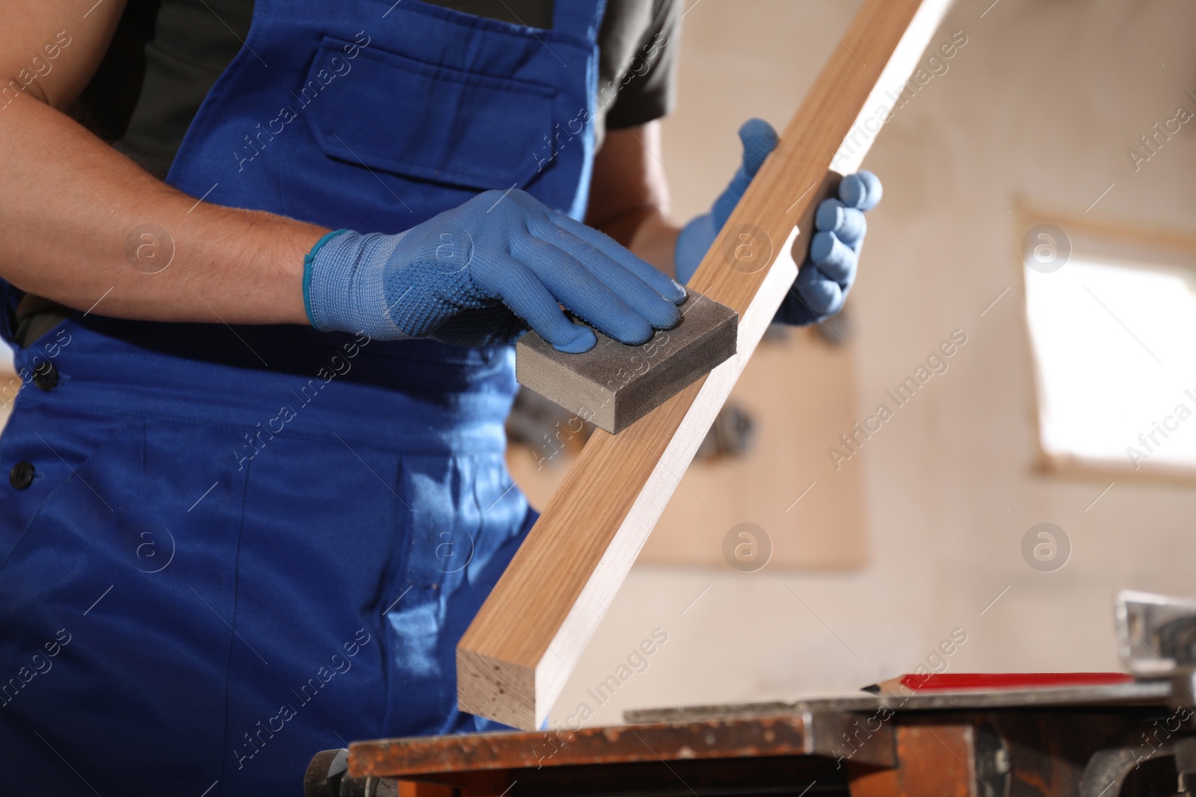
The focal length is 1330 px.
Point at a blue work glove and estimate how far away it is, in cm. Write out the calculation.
Location: (487, 281)
Opposite edges: (304, 274), (685, 292)
Span in the image = √((685 - 304)² + (292 - 274)²) = 381 px
Physical span ≈ 20.9 cm
Depth = focal length · physical span / span in the image = 1330 · 20.9 / 381 = 73.0 cm
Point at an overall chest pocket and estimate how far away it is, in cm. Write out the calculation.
Location: (424, 119)
Opposite edges: (303, 92), (542, 143)
Span in the image = √((542 - 303)² + (143 - 92)²) = 244 px
Physical span ≈ 16.7 cm
Depth = focal length · physical span / span in the image = 1330 · 16.7 / 244 = 91.0 cm
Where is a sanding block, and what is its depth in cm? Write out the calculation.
Location: (631, 367)
Opposite edges: (520, 384), (738, 334)
Span in the image = √((738 - 520)² + (384 - 334)²) = 224 px
Physical span ≈ 11.8 cm
Depth = focal length · physical span / span in the image = 1330 · 11.8 / 224 = 70.1 cm
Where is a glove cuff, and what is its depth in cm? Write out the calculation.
Location: (311, 276)
Opposite edges: (308, 320), (324, 233)
Span in the image = √((324 - 308)² + (320 - 233)²) = 88 px
Physical span ≈ 5.0 cm
Depth = focal length · physical span / span in the image = 1330 · 5.0 / 88 = 75.6 cm
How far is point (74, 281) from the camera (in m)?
0.760
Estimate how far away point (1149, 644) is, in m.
0.608
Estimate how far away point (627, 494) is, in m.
0.707
